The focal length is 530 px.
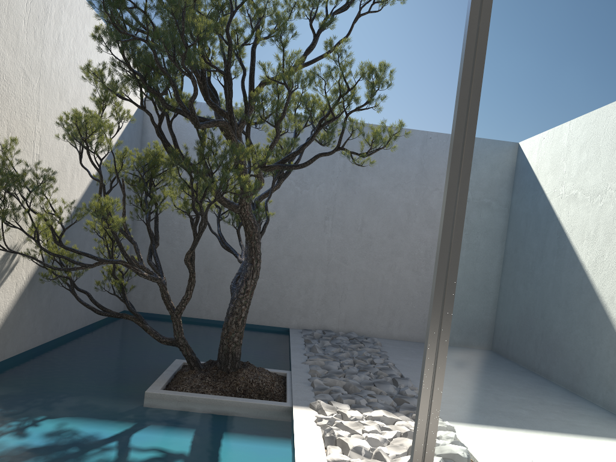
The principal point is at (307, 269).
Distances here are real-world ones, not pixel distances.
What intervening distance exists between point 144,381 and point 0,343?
1.06 meters

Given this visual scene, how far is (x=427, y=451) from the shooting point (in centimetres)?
107

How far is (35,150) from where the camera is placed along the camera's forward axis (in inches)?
160

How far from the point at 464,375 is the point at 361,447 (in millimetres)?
1977

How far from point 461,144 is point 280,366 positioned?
414 cm

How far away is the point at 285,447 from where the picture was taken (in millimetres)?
3003

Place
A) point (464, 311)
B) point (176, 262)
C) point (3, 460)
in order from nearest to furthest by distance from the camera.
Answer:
1. point (464, 311)
2. point (3, 460)
3. point (176, 262)

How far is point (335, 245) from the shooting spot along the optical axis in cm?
693

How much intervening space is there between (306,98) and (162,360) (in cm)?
254

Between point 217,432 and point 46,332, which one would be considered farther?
point 46,332

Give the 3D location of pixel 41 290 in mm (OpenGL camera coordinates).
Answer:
(-2213, -172, -4423)

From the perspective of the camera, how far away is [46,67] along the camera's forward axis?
4072mm

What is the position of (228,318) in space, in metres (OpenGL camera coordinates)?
(-0.58, -0.36, -3.89)

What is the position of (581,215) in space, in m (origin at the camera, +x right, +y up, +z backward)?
(0.55, 0.11, -1.07)

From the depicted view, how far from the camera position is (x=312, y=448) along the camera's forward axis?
2912 mm

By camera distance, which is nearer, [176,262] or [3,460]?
[3,460]

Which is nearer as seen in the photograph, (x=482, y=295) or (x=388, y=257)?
(x=482, y=295)

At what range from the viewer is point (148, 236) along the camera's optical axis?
6.82 metres

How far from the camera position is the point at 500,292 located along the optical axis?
1.07 meters

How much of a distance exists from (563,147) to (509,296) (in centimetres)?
32

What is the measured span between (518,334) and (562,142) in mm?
395

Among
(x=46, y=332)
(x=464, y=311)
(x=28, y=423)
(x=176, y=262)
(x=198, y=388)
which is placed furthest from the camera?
(x=176, y=262)

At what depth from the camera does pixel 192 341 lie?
5.61m
